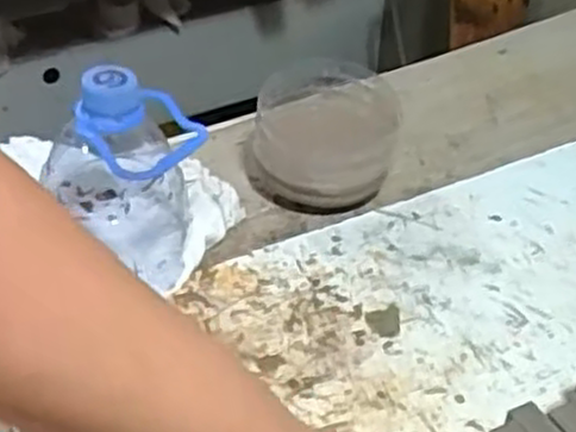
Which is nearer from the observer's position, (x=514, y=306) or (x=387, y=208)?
(x=514, y=306)

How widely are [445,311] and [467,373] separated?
0.160ft

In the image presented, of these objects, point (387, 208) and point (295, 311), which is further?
point (387, 208)

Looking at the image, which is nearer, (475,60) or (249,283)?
(249,283)

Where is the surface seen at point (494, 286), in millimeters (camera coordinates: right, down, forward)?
(131, 44, 558)

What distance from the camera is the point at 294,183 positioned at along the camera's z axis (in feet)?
1.98

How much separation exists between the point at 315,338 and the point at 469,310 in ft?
0.33

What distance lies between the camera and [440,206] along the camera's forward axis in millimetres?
619

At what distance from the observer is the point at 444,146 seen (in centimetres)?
70.7

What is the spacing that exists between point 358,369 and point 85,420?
300 millimetres

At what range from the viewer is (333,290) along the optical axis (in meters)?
0.55

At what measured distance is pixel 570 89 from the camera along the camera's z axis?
76.5cm

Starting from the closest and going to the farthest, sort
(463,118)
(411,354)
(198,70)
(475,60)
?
1. (411,354)
2. (463,118)
3. (475,60)
4. (198,70)

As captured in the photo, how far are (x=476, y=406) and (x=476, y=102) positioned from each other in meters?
0.33

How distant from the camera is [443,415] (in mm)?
479

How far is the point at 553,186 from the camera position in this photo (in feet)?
2.10

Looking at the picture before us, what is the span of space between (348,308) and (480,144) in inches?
9.42

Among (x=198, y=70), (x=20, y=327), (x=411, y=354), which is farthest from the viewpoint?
(x=198, y=70)

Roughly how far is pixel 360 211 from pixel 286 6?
4.115 ft

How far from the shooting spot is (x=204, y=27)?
5.381 ft

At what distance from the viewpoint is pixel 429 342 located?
0.52 metres

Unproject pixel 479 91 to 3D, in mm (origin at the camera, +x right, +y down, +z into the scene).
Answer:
(163, -107, 750)

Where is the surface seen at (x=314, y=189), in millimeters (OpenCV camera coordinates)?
(18, -18, 602)
